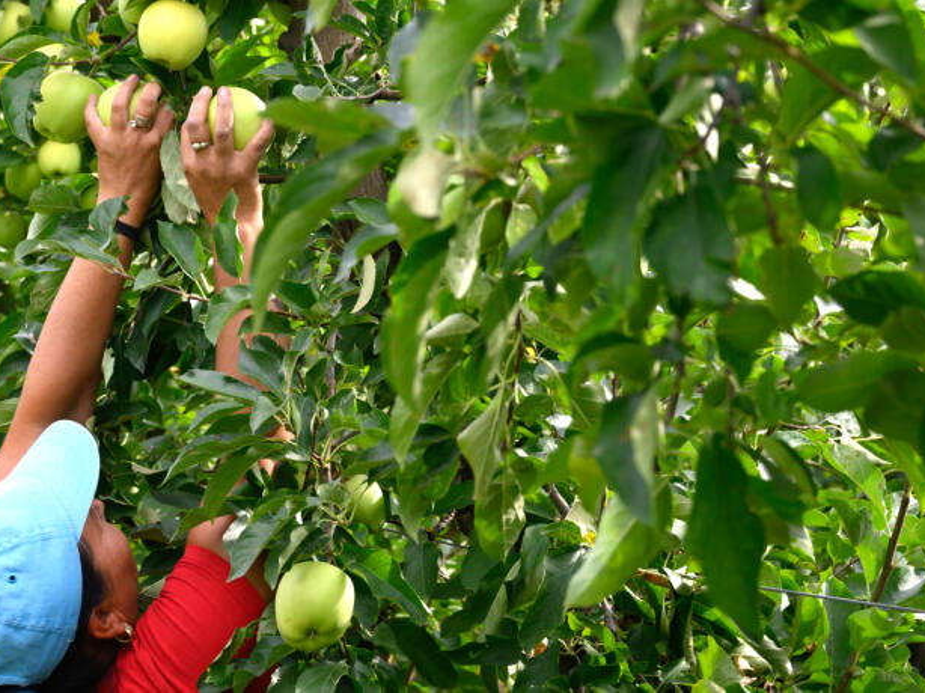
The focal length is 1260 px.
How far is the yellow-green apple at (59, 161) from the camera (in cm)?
205.7
